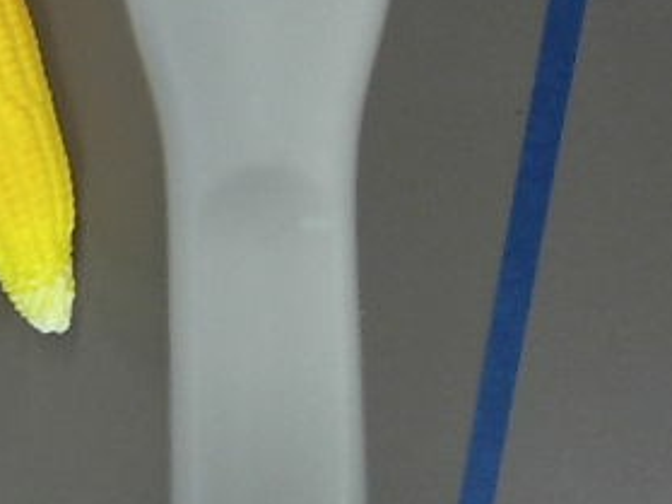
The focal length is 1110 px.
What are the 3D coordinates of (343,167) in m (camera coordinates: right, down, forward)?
(0.001, -0.011, 0.143)

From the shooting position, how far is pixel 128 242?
1.197 feet

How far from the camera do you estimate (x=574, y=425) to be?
1.148 feet

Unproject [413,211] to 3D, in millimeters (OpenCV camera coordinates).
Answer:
(23, -13, 343)

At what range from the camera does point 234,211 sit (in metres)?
0.14

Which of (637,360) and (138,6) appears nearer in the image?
(138,6)

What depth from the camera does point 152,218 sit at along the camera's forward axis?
1.184 ft

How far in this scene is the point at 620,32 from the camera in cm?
31.9

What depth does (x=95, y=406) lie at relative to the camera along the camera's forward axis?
1.257ft

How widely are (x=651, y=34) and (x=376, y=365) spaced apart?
0.416 feet

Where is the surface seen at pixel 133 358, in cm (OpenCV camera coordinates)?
(-6.8, 3.6, 37.5)

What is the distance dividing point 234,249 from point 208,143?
1.4cm

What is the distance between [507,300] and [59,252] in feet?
0.45

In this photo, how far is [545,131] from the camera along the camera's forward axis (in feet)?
1.08

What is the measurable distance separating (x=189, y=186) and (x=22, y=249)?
213 mm

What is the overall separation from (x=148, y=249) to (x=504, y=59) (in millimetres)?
128

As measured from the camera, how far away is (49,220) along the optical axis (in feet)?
1.11

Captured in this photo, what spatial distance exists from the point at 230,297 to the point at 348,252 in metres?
0.02

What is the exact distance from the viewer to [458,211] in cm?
34.0

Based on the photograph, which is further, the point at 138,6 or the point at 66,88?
the point at 66,88
